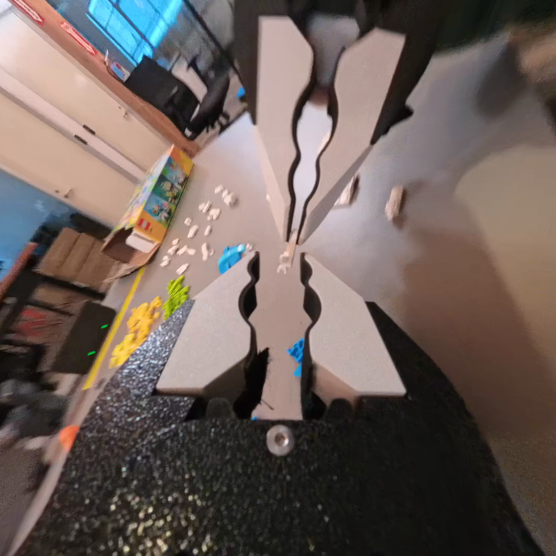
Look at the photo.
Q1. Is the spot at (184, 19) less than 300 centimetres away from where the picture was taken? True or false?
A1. False

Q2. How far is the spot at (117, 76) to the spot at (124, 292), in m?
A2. 3.468 metres

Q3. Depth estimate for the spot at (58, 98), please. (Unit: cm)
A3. 333.9 centimetres

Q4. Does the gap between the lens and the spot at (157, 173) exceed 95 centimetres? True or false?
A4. False

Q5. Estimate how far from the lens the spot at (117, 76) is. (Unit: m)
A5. 2.633 metres

